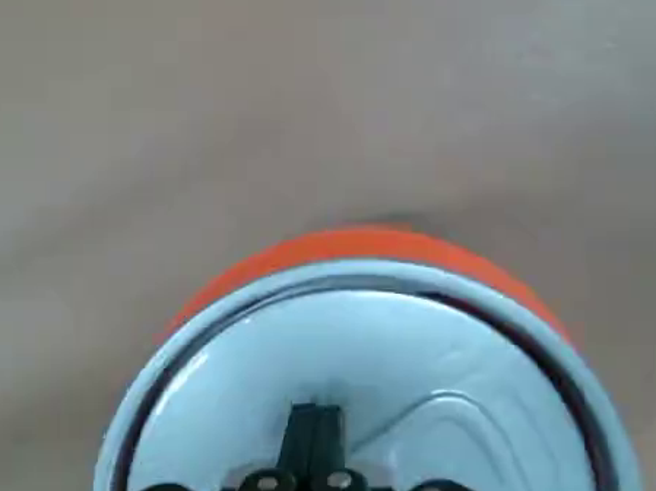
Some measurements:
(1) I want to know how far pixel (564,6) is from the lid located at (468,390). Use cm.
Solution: Around 29.8cm.
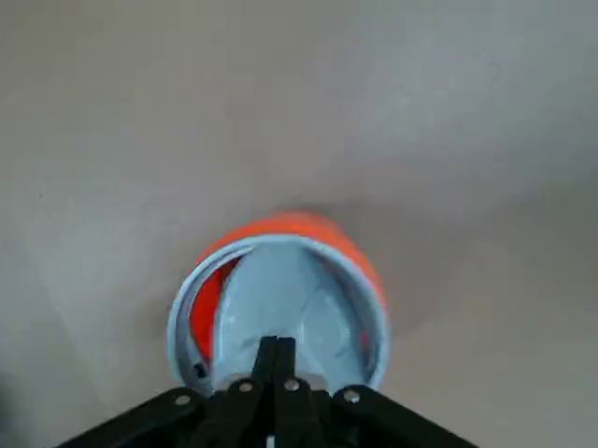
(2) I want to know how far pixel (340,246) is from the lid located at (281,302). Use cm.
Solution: Around 8.2cm.
